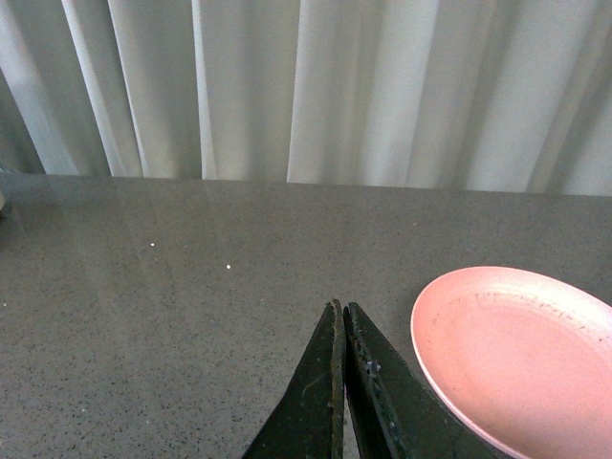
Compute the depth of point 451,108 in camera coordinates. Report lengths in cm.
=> approximately 59.7cm
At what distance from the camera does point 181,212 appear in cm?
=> approximately 60.9cm
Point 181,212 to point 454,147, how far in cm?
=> approximately 46.6cm
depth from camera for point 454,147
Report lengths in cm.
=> approximately 64.4cm
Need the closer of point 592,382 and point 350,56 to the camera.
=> point 592,382
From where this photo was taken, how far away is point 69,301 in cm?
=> approximately 43.5cm
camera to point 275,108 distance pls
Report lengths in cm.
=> approximately 63.1cm
